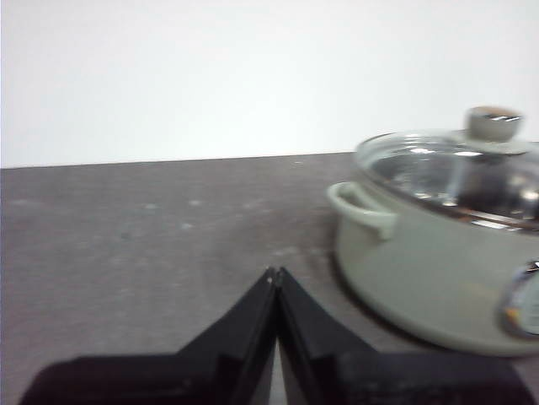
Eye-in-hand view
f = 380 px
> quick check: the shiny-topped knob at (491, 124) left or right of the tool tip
right
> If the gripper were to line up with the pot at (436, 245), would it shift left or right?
right
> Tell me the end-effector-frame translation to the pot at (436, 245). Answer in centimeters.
right by 12.4 cm / down by 6.4 cm / forward by 16.3 cm
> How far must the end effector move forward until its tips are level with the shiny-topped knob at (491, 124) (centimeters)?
23.6 cm
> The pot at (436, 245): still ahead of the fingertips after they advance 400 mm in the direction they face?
no
